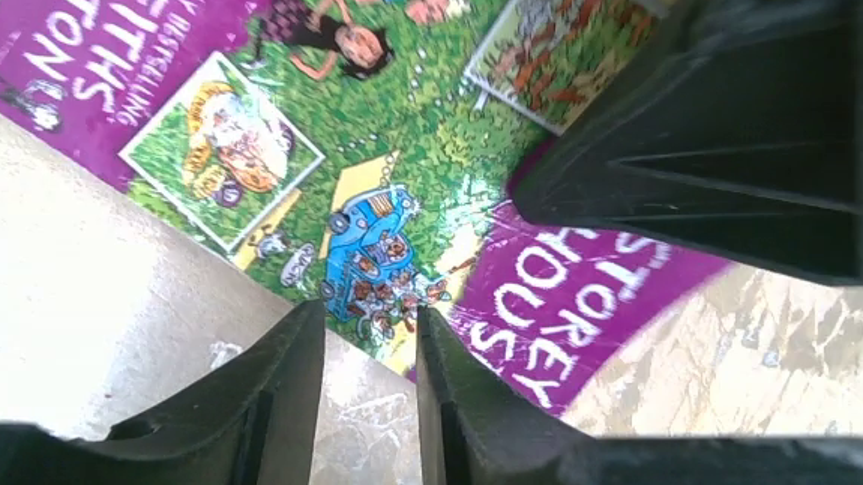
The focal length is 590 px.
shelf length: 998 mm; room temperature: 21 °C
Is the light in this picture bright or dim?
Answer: Bright, with some glare
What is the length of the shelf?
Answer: 998 mm
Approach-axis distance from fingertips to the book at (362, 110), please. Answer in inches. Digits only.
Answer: 1.7
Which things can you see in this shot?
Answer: I can see black gripper parts and a purple and green illustrated book cover on a pale, mottled surface.
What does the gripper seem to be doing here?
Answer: It seems to be reaching toward a colourful illustrated book, perhaps to pick it up.
